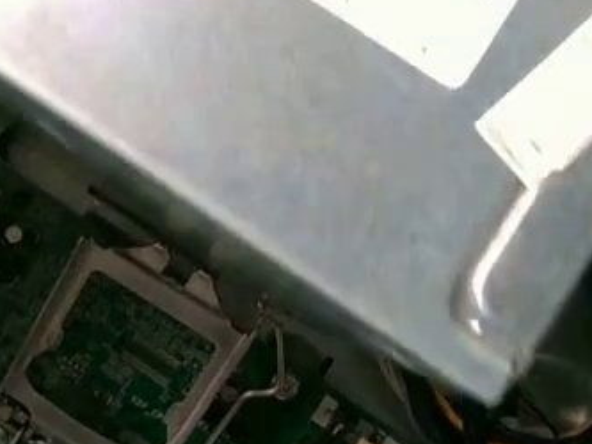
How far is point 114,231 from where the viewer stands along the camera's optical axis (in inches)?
7.46

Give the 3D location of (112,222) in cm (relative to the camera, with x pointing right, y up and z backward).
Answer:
(-5.1, 0.0, -19.0)

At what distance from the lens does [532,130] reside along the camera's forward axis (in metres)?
0.057

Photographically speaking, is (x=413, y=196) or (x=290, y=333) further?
(x=290, y=333)

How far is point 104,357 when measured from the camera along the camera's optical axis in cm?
18.5

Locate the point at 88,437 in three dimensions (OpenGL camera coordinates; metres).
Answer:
(-0.054, -0.057, -0.180)

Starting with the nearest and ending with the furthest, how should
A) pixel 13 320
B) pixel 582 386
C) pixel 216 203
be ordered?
pixel 216 203, pixel 13 320, pixel 582 386

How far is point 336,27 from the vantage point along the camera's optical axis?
0.055m

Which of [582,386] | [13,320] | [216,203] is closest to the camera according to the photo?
[216,203]

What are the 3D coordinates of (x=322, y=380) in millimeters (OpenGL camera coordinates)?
(7, -44, -198)

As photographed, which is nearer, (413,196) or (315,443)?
(413,196)

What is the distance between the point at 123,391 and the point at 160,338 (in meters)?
0.017

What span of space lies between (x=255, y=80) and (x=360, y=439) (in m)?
0.145

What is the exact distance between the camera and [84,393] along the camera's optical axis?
18.3 cm

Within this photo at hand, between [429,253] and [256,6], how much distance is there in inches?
0.92

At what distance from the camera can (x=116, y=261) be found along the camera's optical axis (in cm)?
18.3

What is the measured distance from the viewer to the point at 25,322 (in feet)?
0.599

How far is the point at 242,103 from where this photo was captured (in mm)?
54

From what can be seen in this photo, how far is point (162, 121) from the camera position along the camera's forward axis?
0.174 ft

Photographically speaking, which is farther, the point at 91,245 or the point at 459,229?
the point at 91,245

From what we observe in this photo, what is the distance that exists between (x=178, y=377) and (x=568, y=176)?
0.488ft

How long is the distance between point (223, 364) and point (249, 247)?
12.3 centimetres
